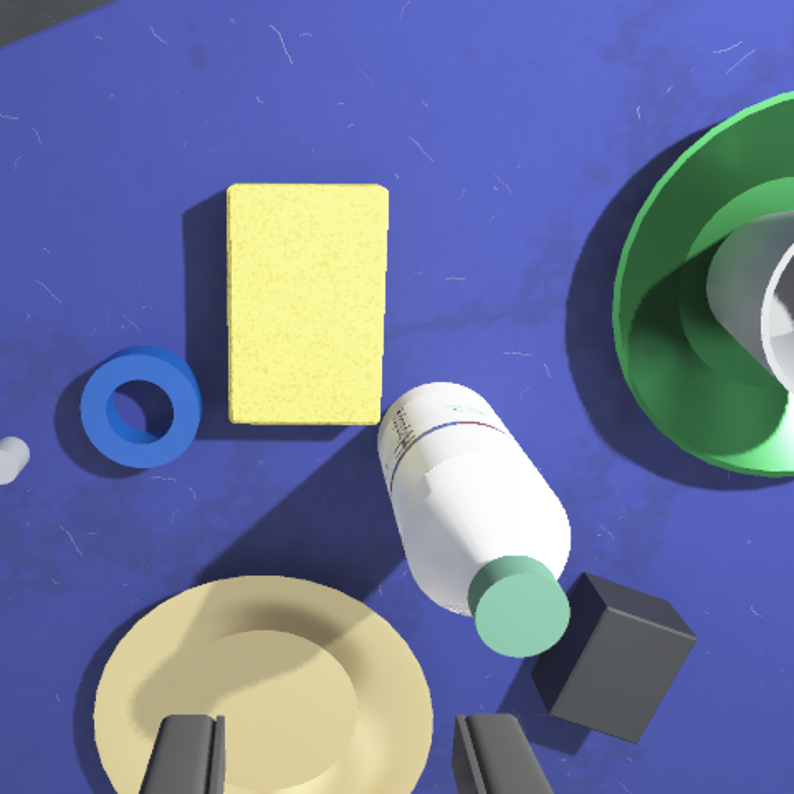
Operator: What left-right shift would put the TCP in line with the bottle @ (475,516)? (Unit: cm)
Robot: 5.8 centimetres to the right
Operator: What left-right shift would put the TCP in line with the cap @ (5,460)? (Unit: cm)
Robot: 14.1 centimetres to the left
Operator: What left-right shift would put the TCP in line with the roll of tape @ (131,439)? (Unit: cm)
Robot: 8.2 centimetres to the left
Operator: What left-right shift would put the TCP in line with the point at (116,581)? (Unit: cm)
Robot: 9.6 centimetres to the left
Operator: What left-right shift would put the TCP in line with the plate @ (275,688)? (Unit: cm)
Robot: 1.3 centimetres to the left
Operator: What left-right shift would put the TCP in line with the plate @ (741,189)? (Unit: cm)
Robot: 20.1 centimetres to the right
